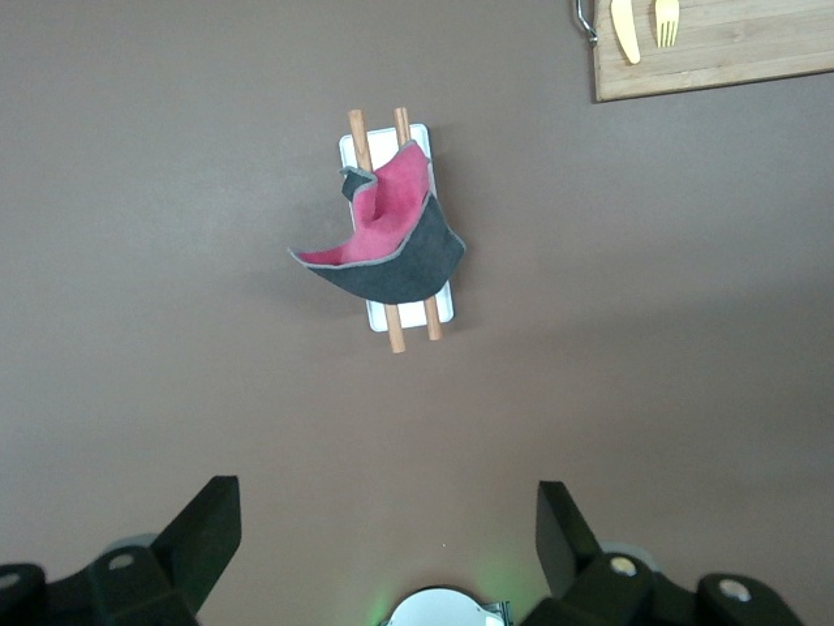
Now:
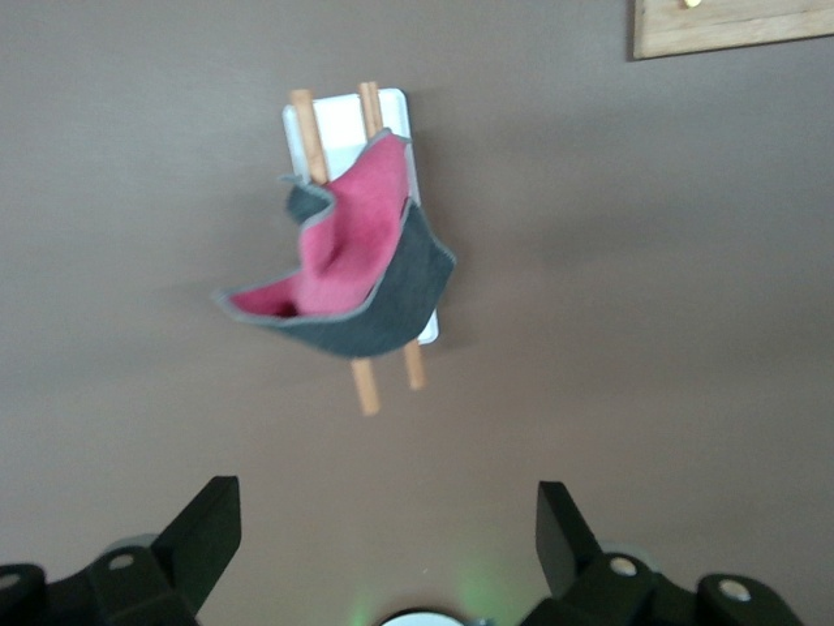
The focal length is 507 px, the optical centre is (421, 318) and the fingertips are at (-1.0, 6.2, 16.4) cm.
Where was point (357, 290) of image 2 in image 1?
[391, 240]
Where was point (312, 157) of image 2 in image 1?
[361, 154]
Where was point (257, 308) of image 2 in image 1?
[316, 261]
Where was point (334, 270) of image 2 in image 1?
[375, 224]
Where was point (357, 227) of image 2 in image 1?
[391, 202]
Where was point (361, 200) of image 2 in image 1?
[394, 183]
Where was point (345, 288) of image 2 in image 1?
[383, 237]
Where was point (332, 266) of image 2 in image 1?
[374, 222]
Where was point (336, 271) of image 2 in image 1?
[377, 225]
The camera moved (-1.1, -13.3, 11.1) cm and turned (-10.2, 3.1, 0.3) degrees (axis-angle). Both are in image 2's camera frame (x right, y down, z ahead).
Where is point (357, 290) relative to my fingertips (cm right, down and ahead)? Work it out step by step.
In image 1: (391, 240)
Lens distortion: small
Without the rotation = (391, 240) rotated by (10.2, -3.1, -0.3) degrees = (361, 144)
Disparity in y = 144 - 290 = -146 px
Pixels from centre = 144 - 318 = -174 px
Depth = (focal length · move down - pixels from centre · move ahead) / disparity = (507 · (-13.3) - (-174) · 11.1) / (-146) = (-6743.1 - (-1931.4)) / (-146) = -4811.7 / (-146) = 33.0 cm
Right of the camera = (x - centre x) · depth / focal length = (357 - 421) · 33.0 / 507 = -4.2 cm
Down from the camera = (y - centre y) · depth / focal length = (290 - 318) · 33.0 / 507 = -1.8 cm
From the fingertips = (right, down, depth) - fingertips = (-4.2, -1.8, 33.0) - (-1.0, 6.2, 16.4) = (-3.2, -8.0, 16.6) cm
Between the fingers? no
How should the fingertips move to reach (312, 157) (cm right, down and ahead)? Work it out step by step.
In image 1: (361, 154)
Lens distortion: small
Without the rotation = (361, 154) rotated by (10.2, -3.1, -0.3) degrees = (326, 45)
Disparity in y = 45 - 157 = -112 px
Pixels from centre = 45 - 318 = -273 px
Depth = (focal length · move down - pixels from centre · move ahead) / disparity = (507 · (-13.3) - (-273) · 11.1) / (-112) = (-6743.1 - (-3030.3)) / (-112) = -3712.8 / (-112) = 33.1 cm
Right of the camera = (x - centre x) · depth / focal length = (312 - 421) · 33.1 / 507 = -7.1 cm
Down from the camera = (y - centre y) · depth / focal length = (157 - 318) · 33.1 / 507 = -10.5 cm
From the fingertips = (right, down, depth) - fingertips = (-7.1, -10.5, 33.1) - (-1.0, 6.2, 16.4) = (-6.1, -16.7, 16.7) cm
Between the fingers? no
